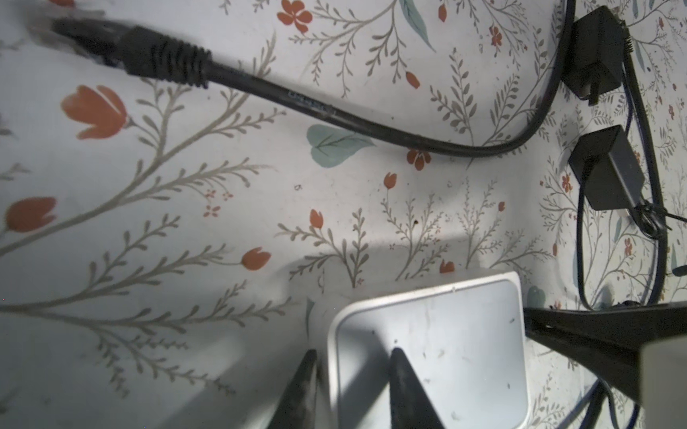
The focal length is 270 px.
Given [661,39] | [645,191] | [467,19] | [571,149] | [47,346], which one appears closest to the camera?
[47,346]

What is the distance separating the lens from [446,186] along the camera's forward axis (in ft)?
0.476

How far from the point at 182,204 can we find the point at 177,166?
0.040ft

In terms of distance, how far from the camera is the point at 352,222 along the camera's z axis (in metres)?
0.120

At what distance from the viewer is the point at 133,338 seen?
8.6cm

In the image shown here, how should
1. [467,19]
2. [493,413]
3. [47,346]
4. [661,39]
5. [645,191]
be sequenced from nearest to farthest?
[47,346]
[493,413]
[467,19]
[645,191]
[661,39]

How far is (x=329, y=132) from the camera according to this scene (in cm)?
11.8

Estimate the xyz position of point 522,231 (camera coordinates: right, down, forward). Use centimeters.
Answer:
(11.7, 1.0, 17.0)

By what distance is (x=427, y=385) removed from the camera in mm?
103

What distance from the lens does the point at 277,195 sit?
0.352 feet

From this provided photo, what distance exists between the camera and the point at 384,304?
9.8 centimetres

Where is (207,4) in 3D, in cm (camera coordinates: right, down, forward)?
(-5.1, -7.4, 10.1)

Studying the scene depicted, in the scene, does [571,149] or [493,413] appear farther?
[571,149]

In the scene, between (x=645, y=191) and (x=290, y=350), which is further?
(x=645, y=191)

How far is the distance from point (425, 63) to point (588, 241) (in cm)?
18.7

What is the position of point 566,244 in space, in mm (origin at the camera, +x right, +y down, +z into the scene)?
(164, 20, 191)

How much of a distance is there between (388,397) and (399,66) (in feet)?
0.460

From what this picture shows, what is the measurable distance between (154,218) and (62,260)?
0.96 inches

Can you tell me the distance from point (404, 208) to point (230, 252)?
0.080m

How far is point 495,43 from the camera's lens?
172 mm

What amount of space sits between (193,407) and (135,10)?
0.125 meters

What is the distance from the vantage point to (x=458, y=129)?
6.00 inches

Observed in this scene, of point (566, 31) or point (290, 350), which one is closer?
point (290, 350)
